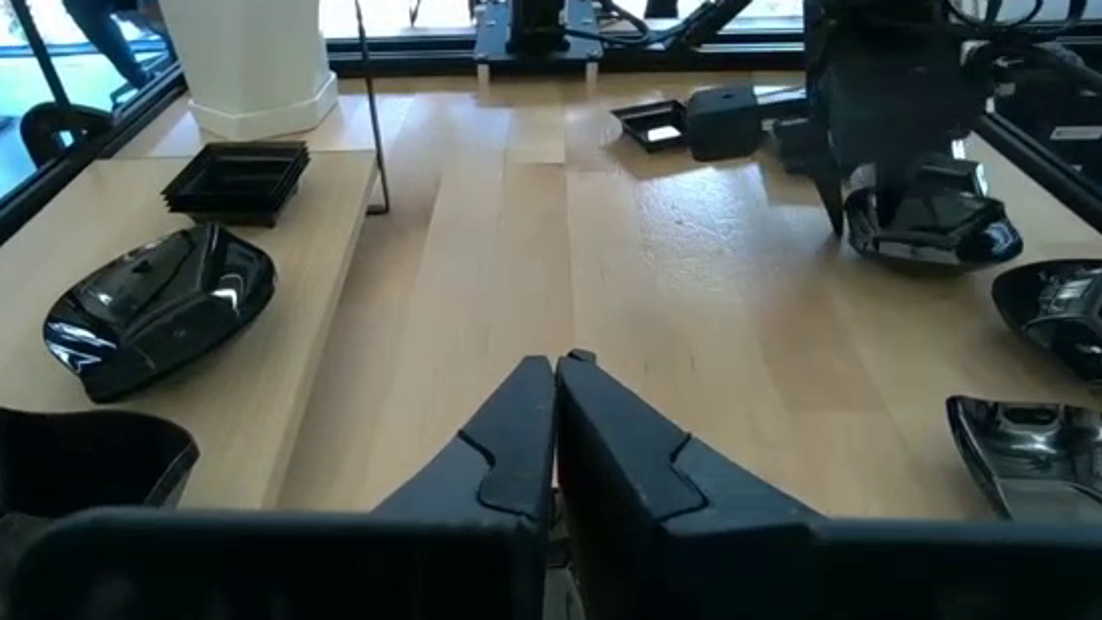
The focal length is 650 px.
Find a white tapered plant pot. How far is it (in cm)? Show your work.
Location: (239, 9)
Edge pixels: (176, 48), (319, 30)
Span in the image = sqrt((319 - 176)^2 + (48 - 30)^2) = 144 px
Physical span ≈ 11.7 cm
Depth = focal length * physical span / span in the image = 650 * 11.7 / 144 = 52.8 cm
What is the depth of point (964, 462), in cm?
25.9
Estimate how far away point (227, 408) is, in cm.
26.1
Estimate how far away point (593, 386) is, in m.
0.090
